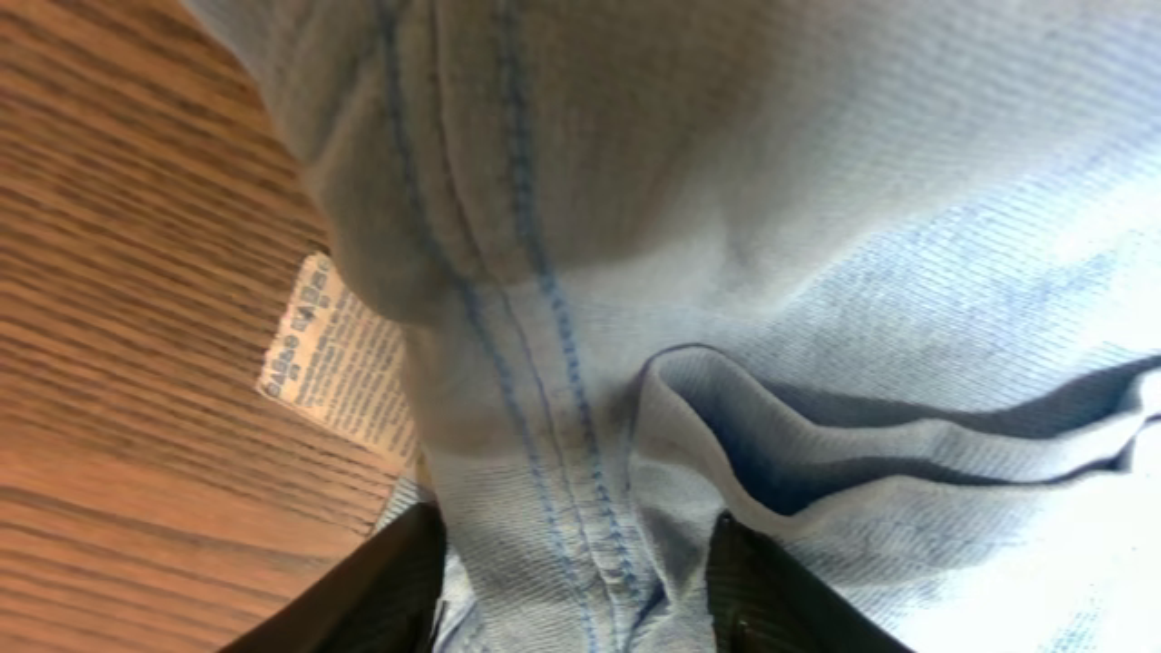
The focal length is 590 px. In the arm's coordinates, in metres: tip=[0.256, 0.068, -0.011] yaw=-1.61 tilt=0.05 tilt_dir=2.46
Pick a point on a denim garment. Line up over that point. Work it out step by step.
Denim garment: at (748, 233)
Spot straight below the gripper: (576, 536)
Offset right in the image ~ 0.018 m
Offset up in the image ~ 0.056 m
Image right, in the arm's axes = (cos(yaw), sin(yaw)) = (cos(-1.61), sin(-1.61)) = (-0.039, -0.999)
Image up, in the arm's axes = (-sin(yaw), cos(yaw)) = (0.999, -0.039)
Move = offset right * image right + offset up * image up = 0.018 * (-0.039, -0.999) + 0.056 * (0.999, -0.039) = (0.055, -0.020) m
Target = tip + move = (0.256, 0.068) + (0.055, -0.020) = (0.311, 0.048) m
Length of the move = sqrt(0.055**2 + (-0.020)**2) = 0.059 m
Already lined up (within 0.02 m)? 0.059 >= 0.02, so no
